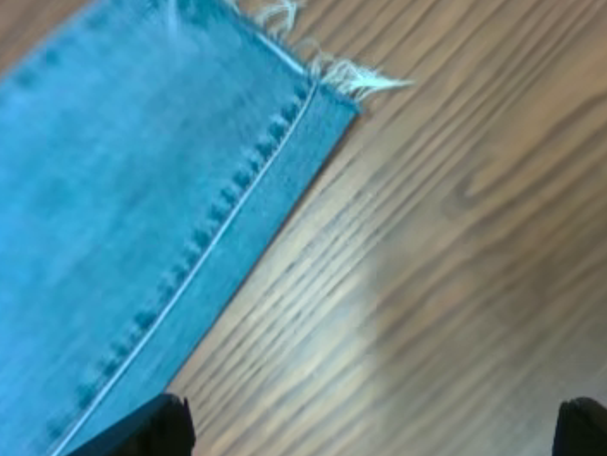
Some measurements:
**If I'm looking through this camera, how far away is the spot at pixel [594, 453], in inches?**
Around 2.9 in.

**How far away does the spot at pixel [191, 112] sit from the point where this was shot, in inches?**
Around 10.2 in.

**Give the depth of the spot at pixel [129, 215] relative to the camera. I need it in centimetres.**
Around 26.7 cm.

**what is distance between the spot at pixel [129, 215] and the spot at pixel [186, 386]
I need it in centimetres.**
Around 8.2 cm.

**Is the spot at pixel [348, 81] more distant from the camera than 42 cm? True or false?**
False.

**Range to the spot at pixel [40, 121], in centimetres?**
Around 27.3 cm.

